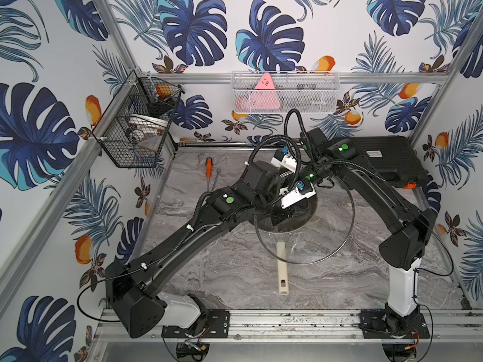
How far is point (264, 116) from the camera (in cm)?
111.8
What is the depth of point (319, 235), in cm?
95.5
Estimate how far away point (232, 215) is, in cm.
48.9
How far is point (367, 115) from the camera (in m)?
1.11
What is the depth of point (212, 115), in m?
1.12
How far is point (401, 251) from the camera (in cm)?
49.9
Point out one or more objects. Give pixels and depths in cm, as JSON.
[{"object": "orange handled screwdriver", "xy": [209, 166], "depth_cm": 115.0}, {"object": "black tool case", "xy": [397, 155], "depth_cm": 112.1}]
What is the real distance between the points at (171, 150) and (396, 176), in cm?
106.7
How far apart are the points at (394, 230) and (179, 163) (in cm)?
100.7
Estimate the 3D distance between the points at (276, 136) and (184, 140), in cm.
93.1
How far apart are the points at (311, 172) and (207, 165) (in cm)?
63.9
